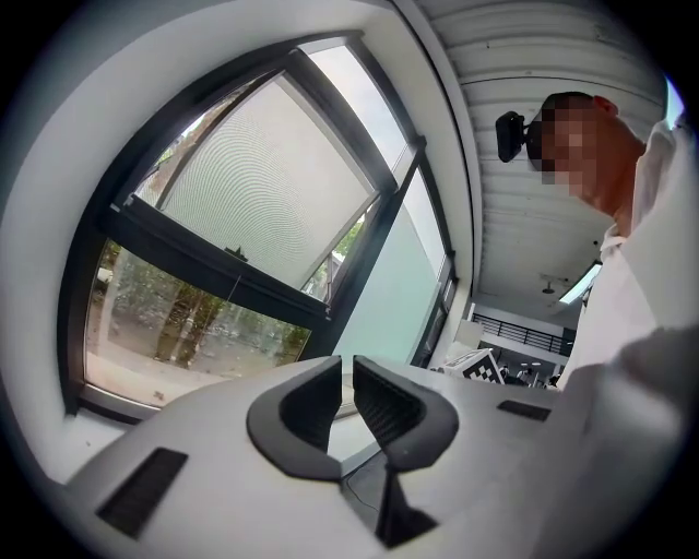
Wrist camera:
depth reading for the spot at pixel (357, 207) (cm)	93.7
the spot at pixel (336, 168) vs the spot at pixel (397, 294) farther	spot at pixel (397, 294)
distance from camera to the spot at pixel (452, 312) (cm)	267.9
how much farther the spot at pixel (415, 141) is than the spot at pixel (347, 171) (cm)	24.9
the spot at pixel (462, 232) depth value (cm)	178.8
the spot at pixel (415, 141) ↔ the spot at pixel (357, 207) distance (cm)	84.9
